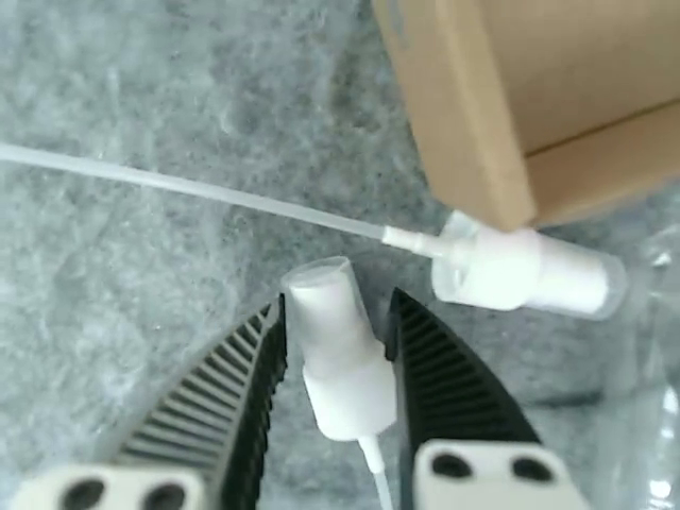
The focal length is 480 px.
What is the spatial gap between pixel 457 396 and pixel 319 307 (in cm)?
3.9

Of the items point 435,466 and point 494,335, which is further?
point 494,335

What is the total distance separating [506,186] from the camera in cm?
7.1

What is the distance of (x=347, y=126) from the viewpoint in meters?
0.124

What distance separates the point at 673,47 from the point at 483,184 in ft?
0.289

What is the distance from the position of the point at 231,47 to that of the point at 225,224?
4.5 centimetres

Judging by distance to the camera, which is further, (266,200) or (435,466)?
(266,200)

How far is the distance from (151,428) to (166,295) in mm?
52

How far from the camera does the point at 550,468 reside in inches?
2.92

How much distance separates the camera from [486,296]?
115mm

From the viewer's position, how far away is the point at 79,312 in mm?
133

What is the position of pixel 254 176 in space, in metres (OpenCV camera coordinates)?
(-0.023, -0.021, 0.127)

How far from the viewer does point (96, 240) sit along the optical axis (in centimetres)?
13.0

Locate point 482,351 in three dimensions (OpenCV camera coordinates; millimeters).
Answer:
(40, 26, 136)

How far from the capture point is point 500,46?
0.397ft

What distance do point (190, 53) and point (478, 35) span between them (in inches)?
3.24

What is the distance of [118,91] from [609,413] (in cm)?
16.1

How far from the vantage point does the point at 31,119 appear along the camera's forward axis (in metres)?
0.125

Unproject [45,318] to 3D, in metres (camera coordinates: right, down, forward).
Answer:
(-0.081, 0.017, 0.133)

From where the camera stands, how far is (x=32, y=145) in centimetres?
12.6
